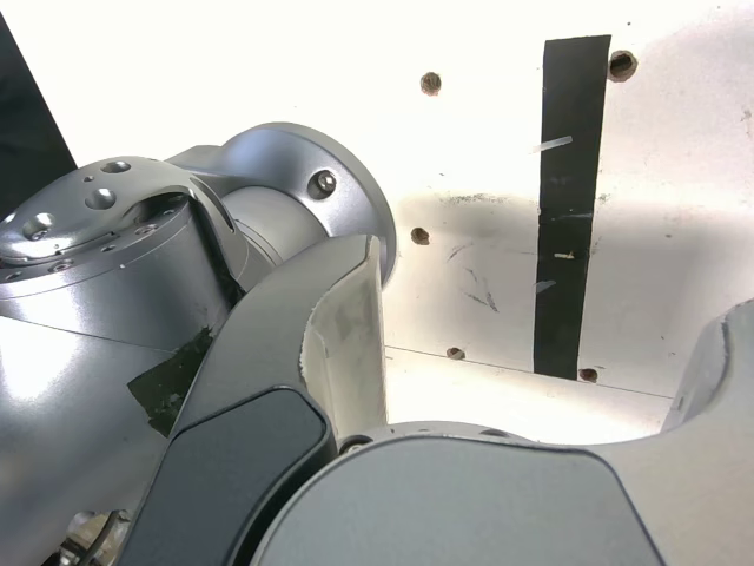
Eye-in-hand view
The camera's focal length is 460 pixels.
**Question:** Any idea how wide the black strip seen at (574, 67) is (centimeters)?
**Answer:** It's about 2.0 cm across.

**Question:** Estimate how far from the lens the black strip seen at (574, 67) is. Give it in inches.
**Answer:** Roughly 6.1 in from the viewpoint.

